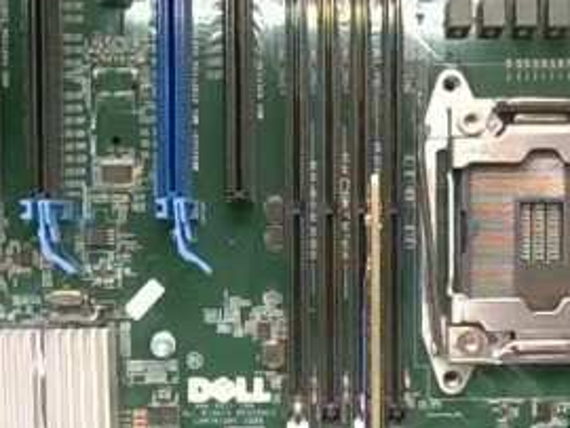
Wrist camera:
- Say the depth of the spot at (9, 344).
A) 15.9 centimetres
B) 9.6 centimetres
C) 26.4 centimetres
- C)
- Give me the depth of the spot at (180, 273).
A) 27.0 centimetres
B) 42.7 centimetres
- A)
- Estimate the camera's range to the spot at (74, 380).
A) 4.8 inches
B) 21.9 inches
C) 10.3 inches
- C)
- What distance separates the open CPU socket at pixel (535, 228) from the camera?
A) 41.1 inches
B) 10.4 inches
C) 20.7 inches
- B)
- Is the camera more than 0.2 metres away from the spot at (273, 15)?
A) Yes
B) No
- A)
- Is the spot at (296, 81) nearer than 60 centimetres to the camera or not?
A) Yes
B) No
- A)
